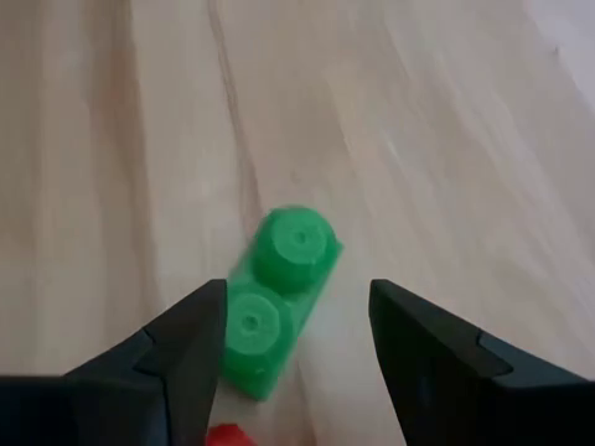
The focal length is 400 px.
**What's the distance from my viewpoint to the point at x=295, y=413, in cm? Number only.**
14.3

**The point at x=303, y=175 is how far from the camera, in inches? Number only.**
7.3

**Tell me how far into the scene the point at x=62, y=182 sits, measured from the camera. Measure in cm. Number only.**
16.6

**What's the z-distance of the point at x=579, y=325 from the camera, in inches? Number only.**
6.9

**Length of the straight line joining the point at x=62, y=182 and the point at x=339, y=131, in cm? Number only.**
12.9

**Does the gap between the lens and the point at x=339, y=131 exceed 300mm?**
no

